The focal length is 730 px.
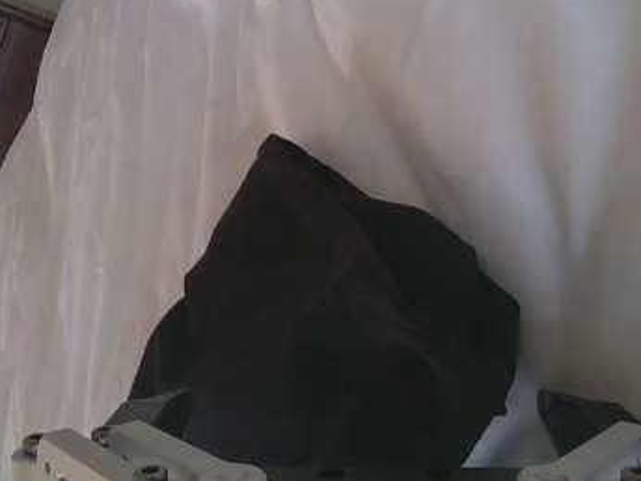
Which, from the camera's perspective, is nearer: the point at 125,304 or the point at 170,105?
the point at 125,304

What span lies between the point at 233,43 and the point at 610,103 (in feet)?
0.982

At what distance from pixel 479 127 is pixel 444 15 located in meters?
0.047

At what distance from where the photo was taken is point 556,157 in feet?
0.636

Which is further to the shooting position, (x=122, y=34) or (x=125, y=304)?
(x=122, y=34)

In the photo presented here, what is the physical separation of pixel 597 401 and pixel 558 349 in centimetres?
2.1

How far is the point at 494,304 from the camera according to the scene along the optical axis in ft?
0.686

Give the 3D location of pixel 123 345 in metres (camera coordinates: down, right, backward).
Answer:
(0.066, -0.122, -0.457)

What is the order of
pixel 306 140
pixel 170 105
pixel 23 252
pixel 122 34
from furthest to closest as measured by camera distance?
1. pixel 23 252
2. pixel 122 34
3. pixel 170 105
4. pixel 306 140

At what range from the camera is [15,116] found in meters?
2.861

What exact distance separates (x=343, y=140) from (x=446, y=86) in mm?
64

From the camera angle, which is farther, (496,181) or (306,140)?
(306,140)

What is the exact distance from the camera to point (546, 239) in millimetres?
195

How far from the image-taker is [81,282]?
581 mm

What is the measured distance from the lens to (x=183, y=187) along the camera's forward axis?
1.511ft

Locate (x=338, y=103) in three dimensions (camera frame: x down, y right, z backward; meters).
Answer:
(-0.056, 0.007, -0.298)

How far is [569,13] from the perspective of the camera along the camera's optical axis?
0.197 meters

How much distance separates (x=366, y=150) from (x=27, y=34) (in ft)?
9.321

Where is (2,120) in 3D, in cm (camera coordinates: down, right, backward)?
(-46.9, -123.5, -285.0)

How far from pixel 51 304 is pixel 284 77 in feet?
1.332

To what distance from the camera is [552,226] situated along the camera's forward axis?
0.193 m

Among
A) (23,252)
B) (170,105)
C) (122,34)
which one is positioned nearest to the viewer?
(170,105)

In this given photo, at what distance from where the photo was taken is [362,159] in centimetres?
27.6
